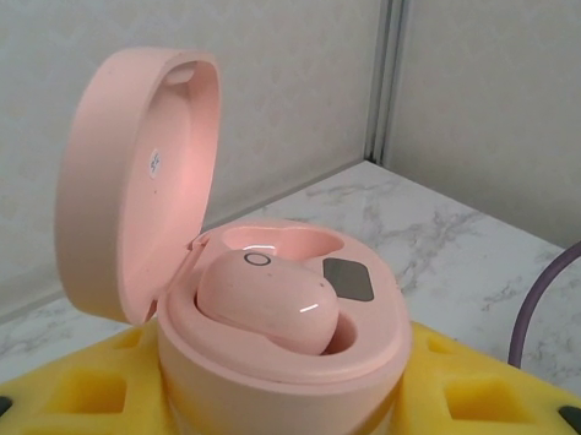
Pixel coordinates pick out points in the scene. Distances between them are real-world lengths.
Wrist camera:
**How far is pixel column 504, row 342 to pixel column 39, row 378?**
I get 55.0 centimeters.

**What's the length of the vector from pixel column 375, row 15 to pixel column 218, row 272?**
Around 82.1 centimeters.

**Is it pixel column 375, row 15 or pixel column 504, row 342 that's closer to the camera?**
Pixel column 504, row 342 is nearer the lens.

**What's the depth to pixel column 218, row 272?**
7.1 centimeters.

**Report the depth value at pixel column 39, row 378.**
6.7 centimeters, roughly.

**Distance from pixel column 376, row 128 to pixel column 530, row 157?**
Around 28.0 centimeters, point to point.

